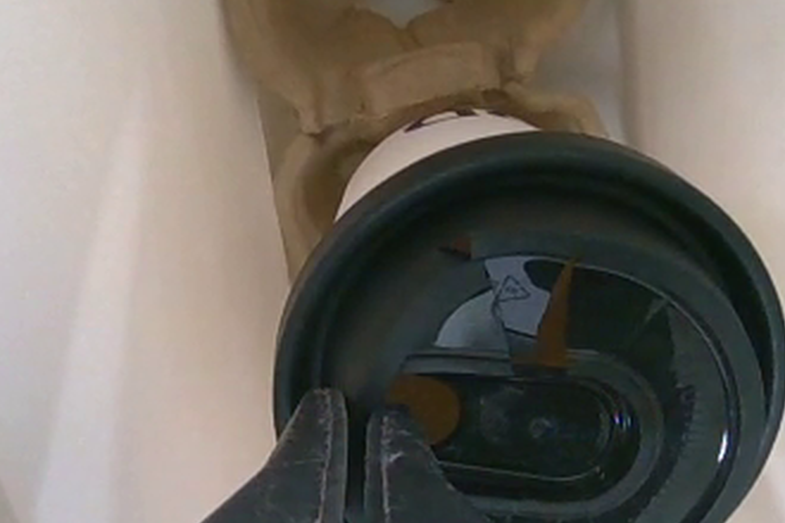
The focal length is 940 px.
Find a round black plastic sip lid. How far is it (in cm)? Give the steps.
Position in the image: (543, 295)
Edge pixels: (335, 226), (770, 451)
Size in pixels = sqrt((770 - 335)^2 + (451 - 226)^2) = 490 px
Physical size: about 7.9 cm
Depth = focal length * physical size / size in pixels = 940 * 7.9 / 490 = 15.2 cm
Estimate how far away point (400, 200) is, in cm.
14.4
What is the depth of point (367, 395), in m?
0.14
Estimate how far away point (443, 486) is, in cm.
10.1
